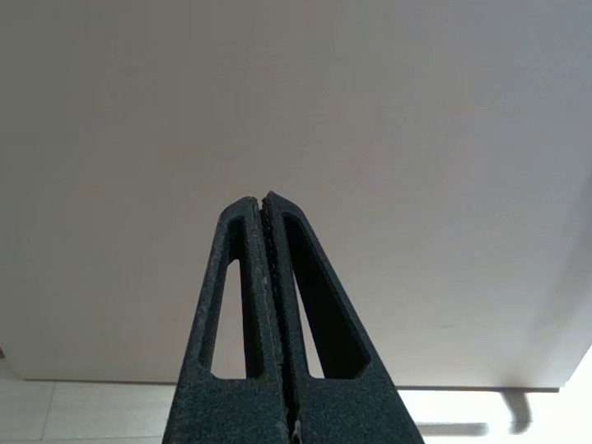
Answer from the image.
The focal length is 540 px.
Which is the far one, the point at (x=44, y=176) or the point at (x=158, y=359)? point at (x=158, y=359)
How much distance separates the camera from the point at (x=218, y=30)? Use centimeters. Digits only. 53.1
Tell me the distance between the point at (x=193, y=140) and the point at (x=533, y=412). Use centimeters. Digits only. 72.0
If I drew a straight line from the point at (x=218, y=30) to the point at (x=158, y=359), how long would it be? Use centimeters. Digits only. 56.2
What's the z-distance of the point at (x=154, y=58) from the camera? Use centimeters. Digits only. 54.6
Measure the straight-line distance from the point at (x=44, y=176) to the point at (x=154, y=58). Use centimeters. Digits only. 21.8
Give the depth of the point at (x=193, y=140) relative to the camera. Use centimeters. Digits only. 60.8
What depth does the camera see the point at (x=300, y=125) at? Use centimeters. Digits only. 60.1
